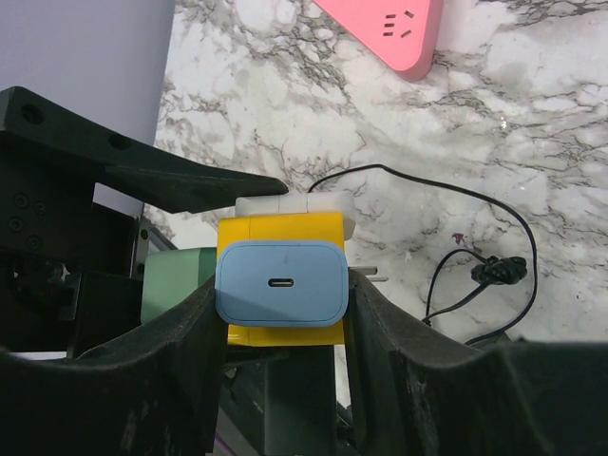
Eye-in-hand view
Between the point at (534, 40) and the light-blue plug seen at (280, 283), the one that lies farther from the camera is the point at (534, 40).
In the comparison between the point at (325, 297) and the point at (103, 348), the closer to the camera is the point at (103, 348).
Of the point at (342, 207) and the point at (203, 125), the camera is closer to the point at (342, 207).
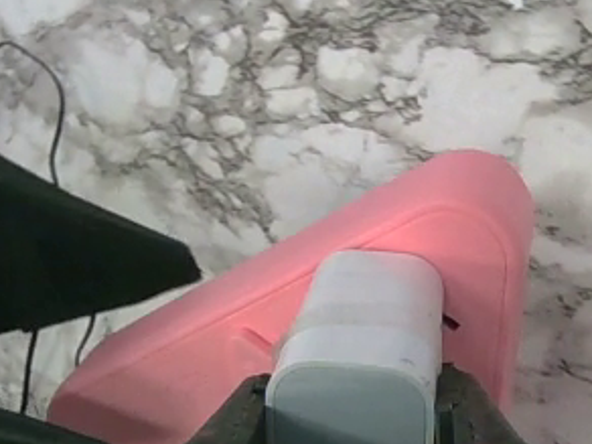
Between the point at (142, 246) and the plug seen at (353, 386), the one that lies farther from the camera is the point at (142, 246).
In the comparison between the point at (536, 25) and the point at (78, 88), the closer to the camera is the point at (536, 25).
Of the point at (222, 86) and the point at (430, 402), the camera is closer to the point at (430, 402).
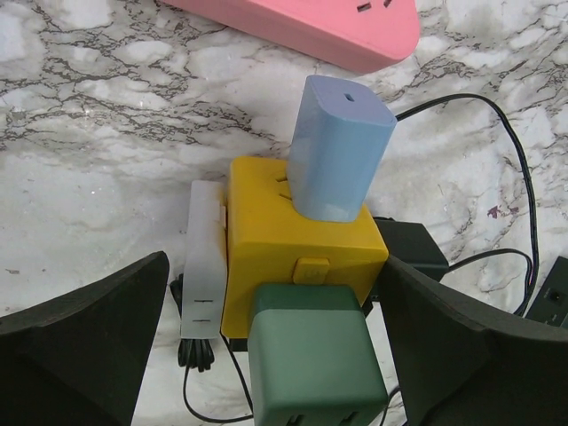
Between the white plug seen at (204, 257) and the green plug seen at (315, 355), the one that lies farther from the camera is the white plug.
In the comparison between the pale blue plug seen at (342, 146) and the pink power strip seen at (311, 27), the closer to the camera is the pale blue plug.
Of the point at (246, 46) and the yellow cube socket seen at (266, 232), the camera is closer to the yellow cube socket seen at (266, 232).
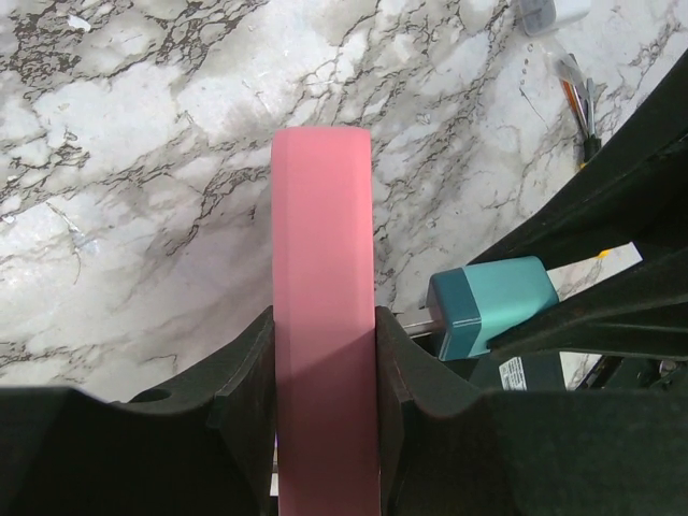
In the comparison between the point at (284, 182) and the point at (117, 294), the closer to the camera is the point at (284, 182).
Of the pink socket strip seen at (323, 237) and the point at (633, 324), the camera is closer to the pink socket strip seen at (323, 237).
